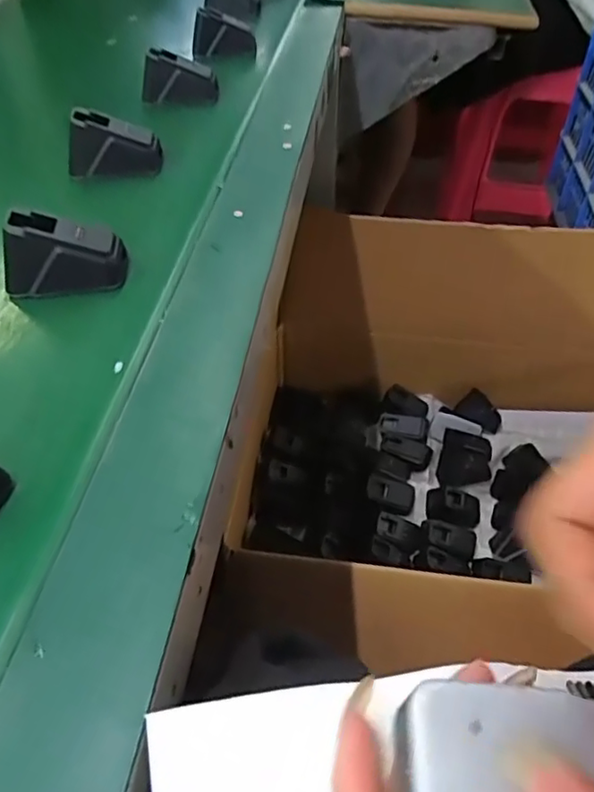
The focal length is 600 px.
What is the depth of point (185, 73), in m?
0.54
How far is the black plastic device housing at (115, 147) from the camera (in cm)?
46.0
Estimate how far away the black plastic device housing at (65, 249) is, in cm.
35.5
